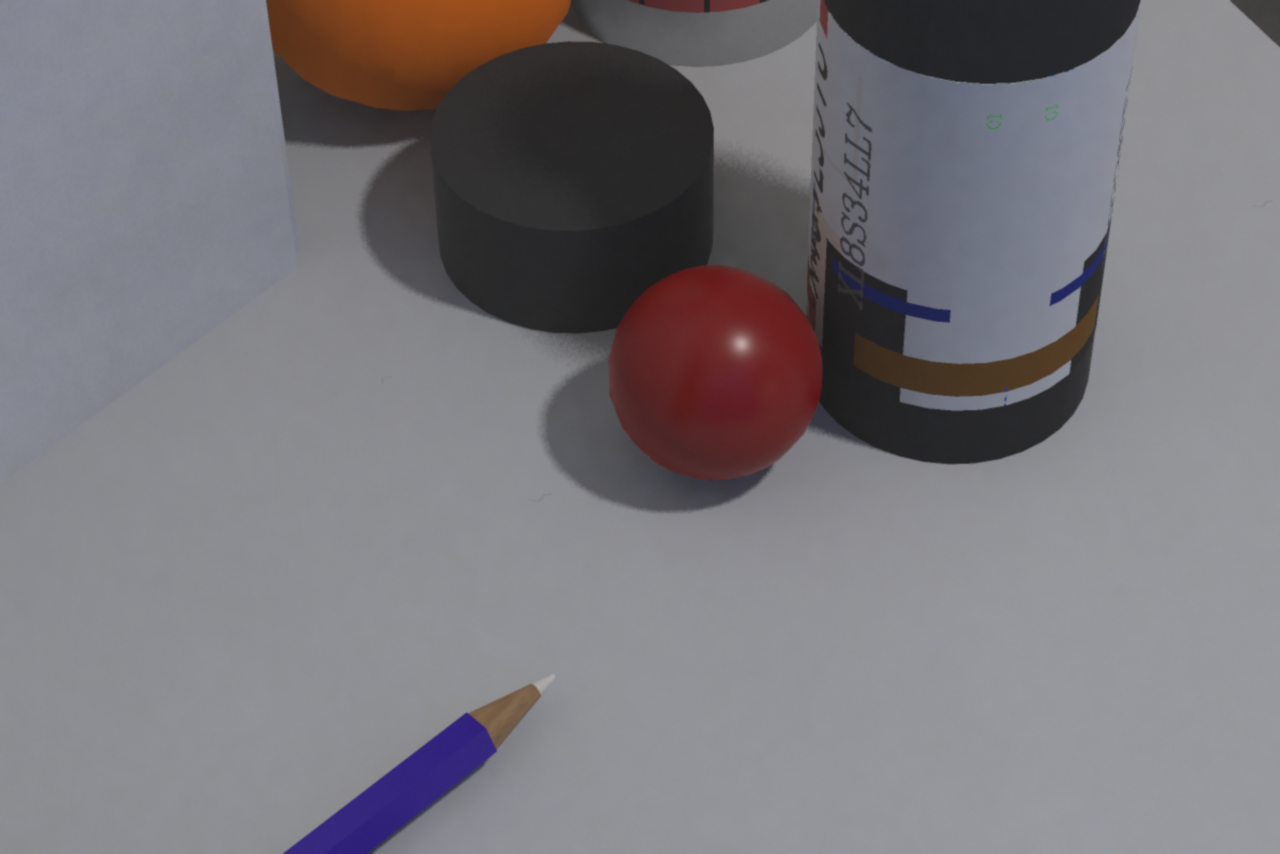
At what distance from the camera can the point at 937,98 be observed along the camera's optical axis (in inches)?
19.62

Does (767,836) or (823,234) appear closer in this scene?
(767,836)

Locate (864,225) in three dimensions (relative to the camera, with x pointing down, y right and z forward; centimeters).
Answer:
(-3.6, 4.0, 52.8)

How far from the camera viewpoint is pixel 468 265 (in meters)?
0.587

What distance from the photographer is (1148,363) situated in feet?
1.904

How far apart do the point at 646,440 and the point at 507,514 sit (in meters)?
0.032

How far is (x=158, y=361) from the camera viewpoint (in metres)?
0.582

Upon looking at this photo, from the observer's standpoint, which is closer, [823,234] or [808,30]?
[823,234]

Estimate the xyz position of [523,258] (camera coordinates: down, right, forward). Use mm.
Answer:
(-32, -22, 575)

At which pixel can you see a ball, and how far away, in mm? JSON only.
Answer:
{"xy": [715, 372], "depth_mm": 533}

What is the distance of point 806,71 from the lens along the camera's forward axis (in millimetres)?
641

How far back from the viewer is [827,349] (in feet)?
1.840

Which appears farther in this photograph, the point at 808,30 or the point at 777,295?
the point at 808,30

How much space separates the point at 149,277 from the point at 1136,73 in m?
0.218

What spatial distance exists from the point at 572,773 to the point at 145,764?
0.244 feet

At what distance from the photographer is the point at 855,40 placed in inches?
19.76

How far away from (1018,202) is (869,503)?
0.071 m

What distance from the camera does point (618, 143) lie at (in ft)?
1.916
